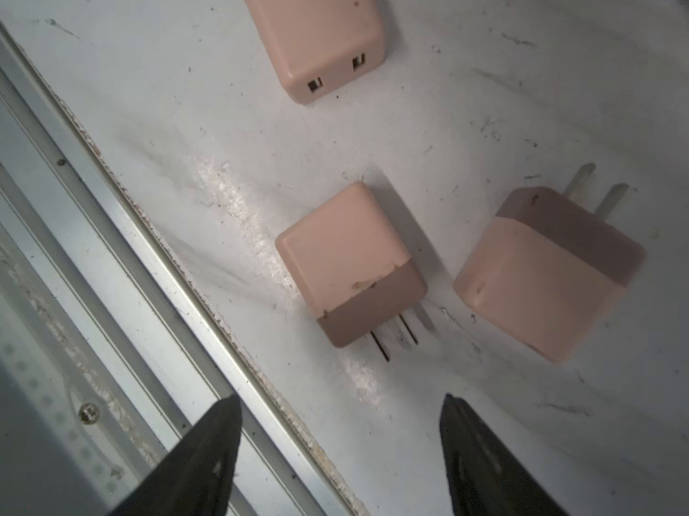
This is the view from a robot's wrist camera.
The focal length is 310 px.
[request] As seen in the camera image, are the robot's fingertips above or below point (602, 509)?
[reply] above
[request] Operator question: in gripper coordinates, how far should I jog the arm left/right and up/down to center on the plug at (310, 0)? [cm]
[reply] 1.2 centimetres left and 10.8 centimetres up
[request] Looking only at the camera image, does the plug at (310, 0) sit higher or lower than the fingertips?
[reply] higher
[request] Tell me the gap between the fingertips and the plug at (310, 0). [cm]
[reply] approx. 12.6 centimetres
